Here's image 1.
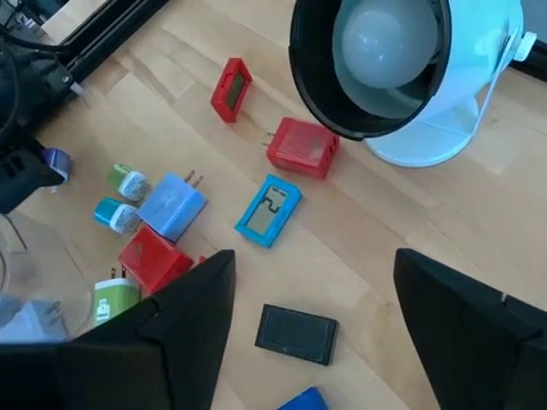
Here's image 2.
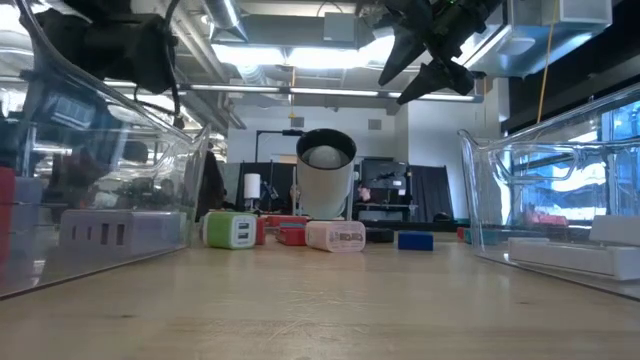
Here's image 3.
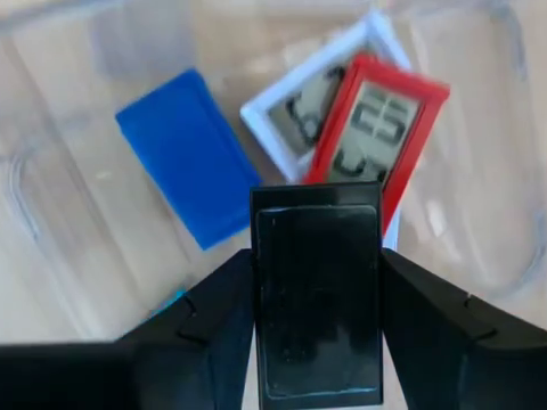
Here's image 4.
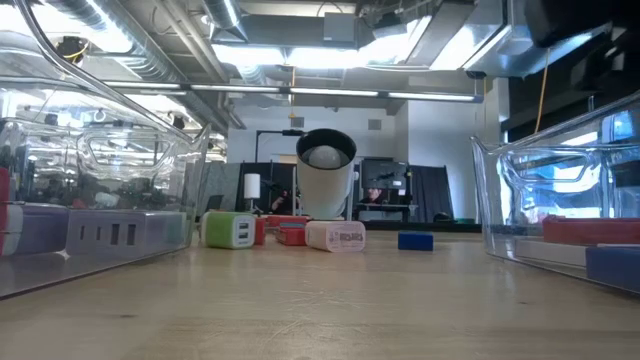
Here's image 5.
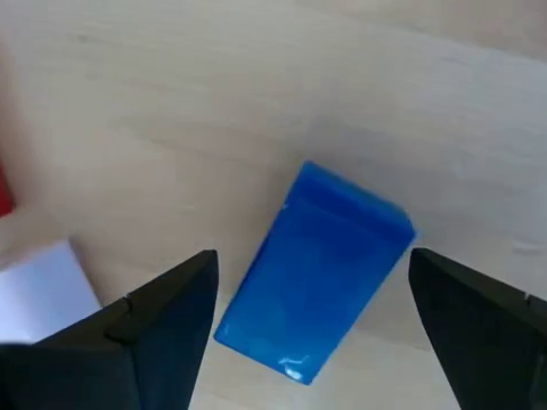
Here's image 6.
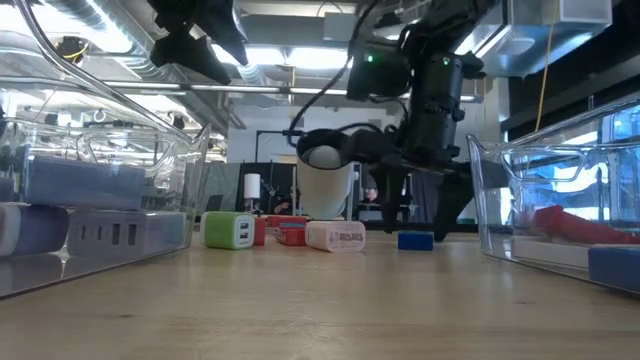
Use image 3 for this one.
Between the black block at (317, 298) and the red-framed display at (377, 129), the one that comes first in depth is the black block.
